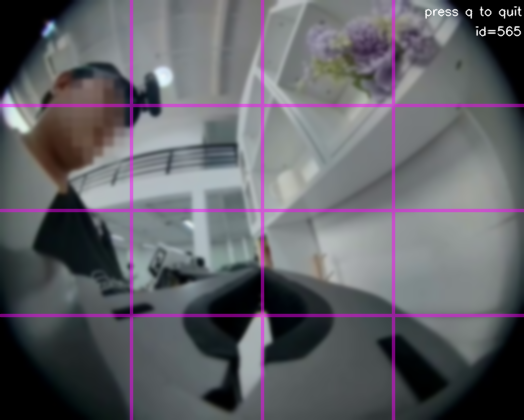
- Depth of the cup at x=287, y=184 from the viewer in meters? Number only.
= 0.34
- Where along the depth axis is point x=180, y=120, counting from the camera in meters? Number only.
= 2.53
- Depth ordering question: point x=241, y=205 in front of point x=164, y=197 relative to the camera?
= No.
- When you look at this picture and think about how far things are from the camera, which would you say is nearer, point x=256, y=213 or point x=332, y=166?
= point x=332, y=166
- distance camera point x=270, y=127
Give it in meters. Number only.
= 0.42
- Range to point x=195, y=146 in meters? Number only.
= 2.50
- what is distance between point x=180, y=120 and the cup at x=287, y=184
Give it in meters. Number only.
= 3.87
